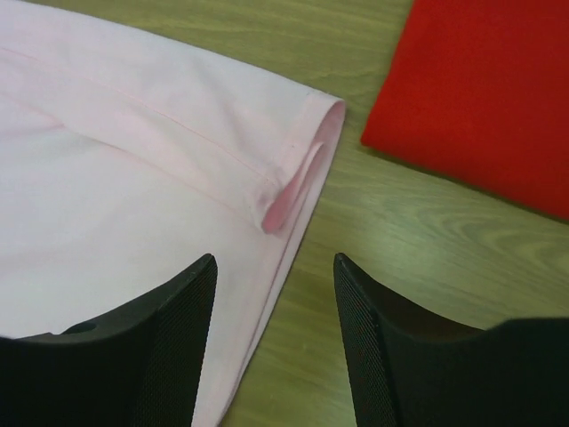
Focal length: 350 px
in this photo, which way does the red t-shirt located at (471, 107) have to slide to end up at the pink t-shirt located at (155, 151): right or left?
Left
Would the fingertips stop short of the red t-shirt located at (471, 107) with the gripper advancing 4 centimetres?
Yes
